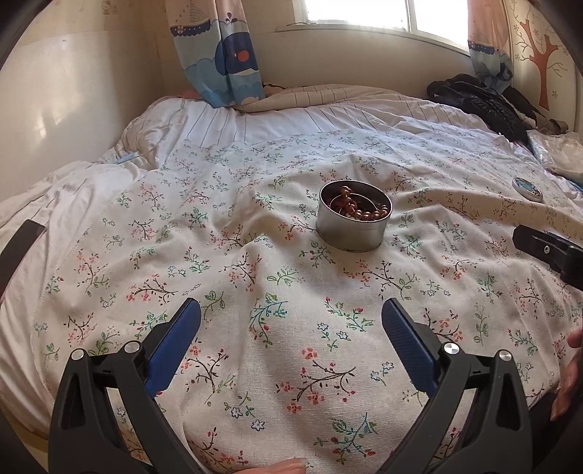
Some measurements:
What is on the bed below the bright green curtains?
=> The curtains are blue, not green.
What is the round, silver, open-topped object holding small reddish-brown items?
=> A metal bowl or tin
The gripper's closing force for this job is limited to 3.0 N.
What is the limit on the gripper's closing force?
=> 3.0 N
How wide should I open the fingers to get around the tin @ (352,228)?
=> I'd say 87 mm.
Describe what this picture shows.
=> A gripper with black and blue fingers faces a bed with a floral-patterned cover, on which a silver container of reddish-brown items sits, with a window and blue patterned curtains behind.
